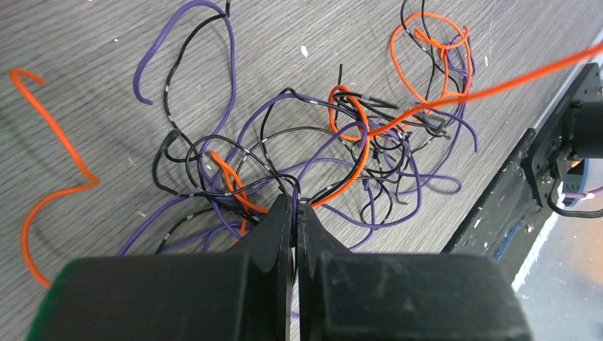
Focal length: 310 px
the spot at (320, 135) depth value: 18 centimeters
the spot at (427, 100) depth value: 23 centimeters
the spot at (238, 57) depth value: 15 centimeters
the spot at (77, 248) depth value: 12 centimeters
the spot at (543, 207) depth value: 34 centimeters
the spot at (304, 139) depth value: 17 centimeters
